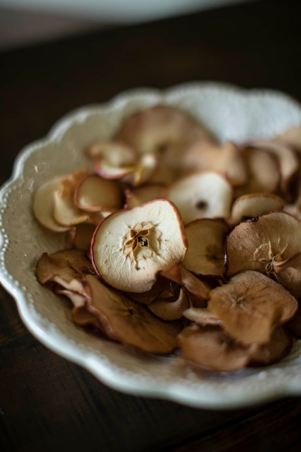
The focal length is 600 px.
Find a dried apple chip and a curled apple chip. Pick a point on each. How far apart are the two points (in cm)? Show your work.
Dried apple chip: pixel (129, 320), depth ≈ 34.6 cm
Curled apple chip: pixel (229, 350), depth ≈ 33.2 cm
Gap across the image ≈ 5.8 cm
Depth gap = 34.6 - 33.2 = 1.4 cm
Total distance = √(gap across the image² + depth gap²) = √(5.8² + 1.4²) = 6.0 cm
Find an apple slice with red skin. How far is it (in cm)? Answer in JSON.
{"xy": [138, 245], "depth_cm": 36.2}
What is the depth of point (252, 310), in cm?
33.9
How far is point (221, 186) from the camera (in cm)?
42.2
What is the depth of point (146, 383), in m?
0.309
